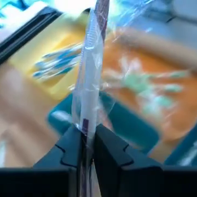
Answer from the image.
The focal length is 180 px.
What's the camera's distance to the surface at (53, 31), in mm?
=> 542
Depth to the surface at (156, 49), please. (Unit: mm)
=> 452
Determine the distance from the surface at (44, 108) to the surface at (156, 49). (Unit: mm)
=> 311
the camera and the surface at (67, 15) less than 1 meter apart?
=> yep
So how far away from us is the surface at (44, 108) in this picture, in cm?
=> 43.5
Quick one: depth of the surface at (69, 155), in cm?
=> 6.4
